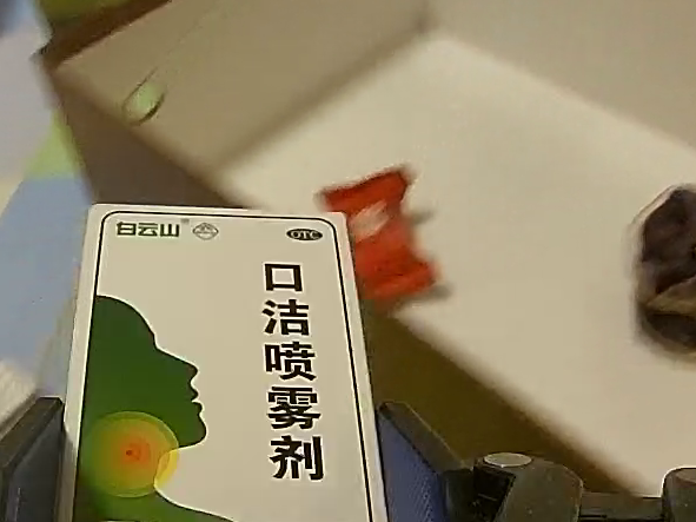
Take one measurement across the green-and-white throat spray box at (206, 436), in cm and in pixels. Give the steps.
True size ≈ 4.7 cm
Edges: (71, 434), (377, 440)
Apparent size = √((377 − 71)² + (440 − 434)²) = 306 px
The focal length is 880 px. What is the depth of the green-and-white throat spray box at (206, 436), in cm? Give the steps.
Distance from the camera = focal length × true size / apparent size = 880 × 4.7 / 306 = 13.5 cm
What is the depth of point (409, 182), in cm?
41.2
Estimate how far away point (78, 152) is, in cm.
41.1
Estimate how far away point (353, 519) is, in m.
0.121
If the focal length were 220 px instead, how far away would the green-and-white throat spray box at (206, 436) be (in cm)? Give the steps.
Distance from the camera = focal length × true size / apparent size = 220 × 4.7 / 306 = 3.4 cm
